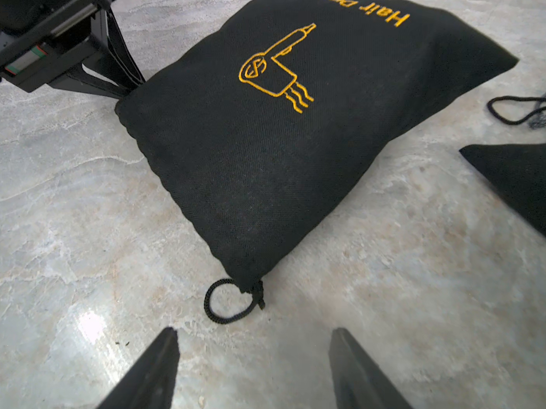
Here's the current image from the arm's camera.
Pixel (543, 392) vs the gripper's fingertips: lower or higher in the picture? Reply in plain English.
Pixel (543, 392) is lower in the picture.
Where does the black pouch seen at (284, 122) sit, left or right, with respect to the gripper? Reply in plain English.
Confirmed: right.
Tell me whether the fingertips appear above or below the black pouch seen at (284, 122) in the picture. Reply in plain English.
In the picture, the fingertips are below the black pouch seen at (284, 122).
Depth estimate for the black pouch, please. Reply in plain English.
It's 6.9 inches away.
